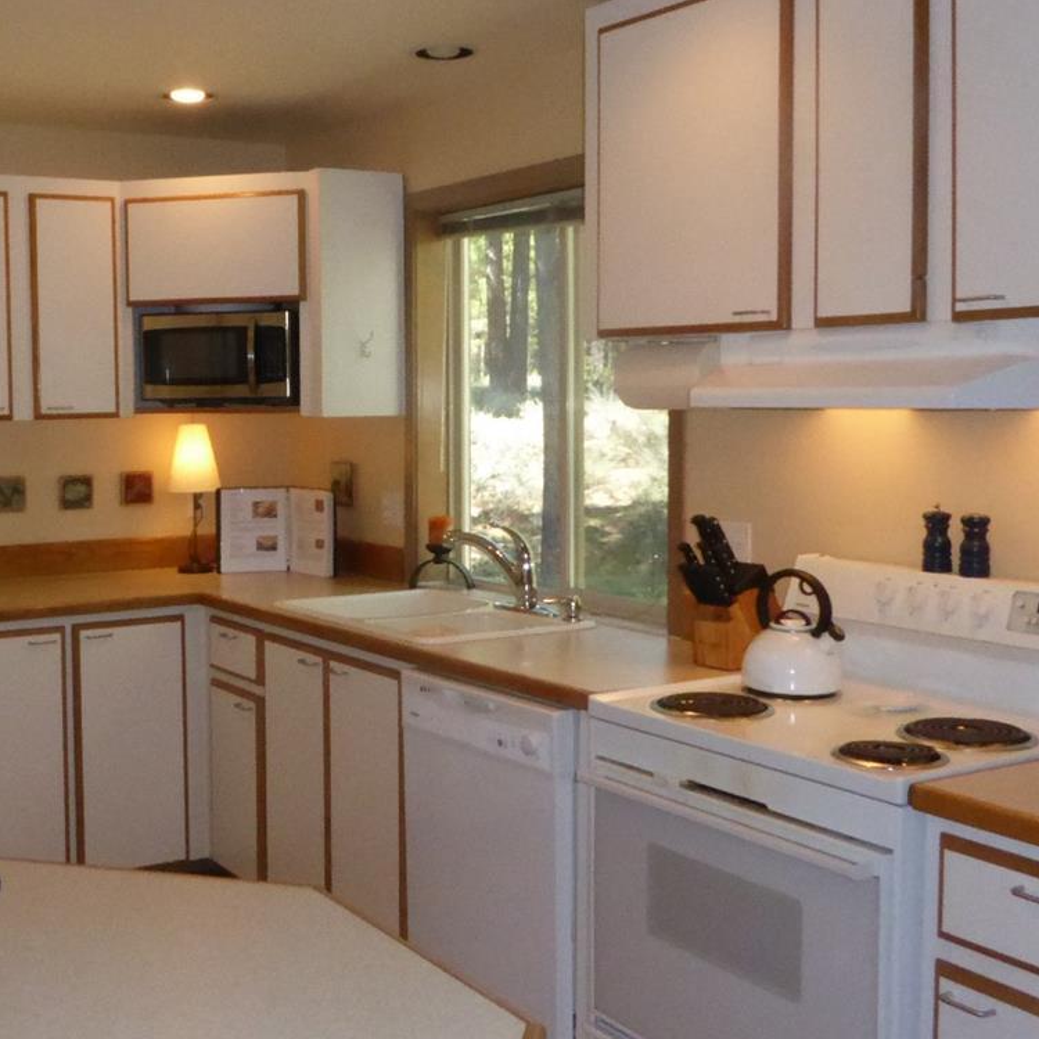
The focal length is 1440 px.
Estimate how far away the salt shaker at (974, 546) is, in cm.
277.7
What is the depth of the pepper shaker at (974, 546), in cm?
277.7
